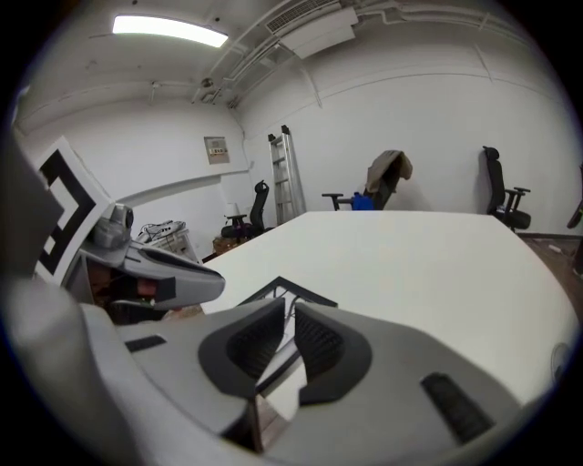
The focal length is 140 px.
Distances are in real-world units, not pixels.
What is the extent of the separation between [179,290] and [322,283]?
19.5cm

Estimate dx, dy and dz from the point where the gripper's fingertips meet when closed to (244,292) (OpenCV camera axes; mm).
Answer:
(-78, 61, 128)

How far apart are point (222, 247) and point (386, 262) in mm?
2484

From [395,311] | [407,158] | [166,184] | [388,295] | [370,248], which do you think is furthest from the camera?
[166,184]

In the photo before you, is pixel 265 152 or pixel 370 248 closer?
pixel 370 248

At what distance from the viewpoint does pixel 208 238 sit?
7.558 ft

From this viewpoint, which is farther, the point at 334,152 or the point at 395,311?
the point at 334,152

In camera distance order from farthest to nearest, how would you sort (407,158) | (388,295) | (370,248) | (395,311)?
(407,158)
(370,248)
(388,295)
(395,311)

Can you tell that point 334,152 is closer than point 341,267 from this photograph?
No

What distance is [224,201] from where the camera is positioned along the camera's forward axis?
2.50 m

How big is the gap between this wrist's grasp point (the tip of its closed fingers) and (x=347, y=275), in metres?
0.15

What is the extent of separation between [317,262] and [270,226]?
8.968 feet

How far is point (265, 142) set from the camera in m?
2.33

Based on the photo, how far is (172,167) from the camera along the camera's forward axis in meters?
1.65

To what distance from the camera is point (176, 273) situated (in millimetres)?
95

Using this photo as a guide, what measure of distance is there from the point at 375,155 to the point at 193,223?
297.3 centimetres

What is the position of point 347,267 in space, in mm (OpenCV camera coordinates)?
(105, 67, 241)

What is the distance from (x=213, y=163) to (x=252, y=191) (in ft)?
3.34

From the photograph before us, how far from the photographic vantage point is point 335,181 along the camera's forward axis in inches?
77.12

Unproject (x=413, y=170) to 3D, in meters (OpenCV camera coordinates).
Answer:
(1.540, -0.761, 1.317)

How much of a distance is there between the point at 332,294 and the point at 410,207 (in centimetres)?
204.8

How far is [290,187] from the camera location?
6.874 ft

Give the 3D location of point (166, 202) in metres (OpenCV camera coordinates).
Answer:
(-1.948, -0.444, 1.696)

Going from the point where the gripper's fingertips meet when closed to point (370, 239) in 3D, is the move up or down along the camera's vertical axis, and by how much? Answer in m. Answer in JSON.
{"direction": "up", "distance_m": 0.031}

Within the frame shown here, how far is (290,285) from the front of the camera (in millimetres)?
208

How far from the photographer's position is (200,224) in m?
2.18

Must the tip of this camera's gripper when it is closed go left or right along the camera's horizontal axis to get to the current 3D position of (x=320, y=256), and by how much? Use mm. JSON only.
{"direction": "right", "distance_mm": 72}
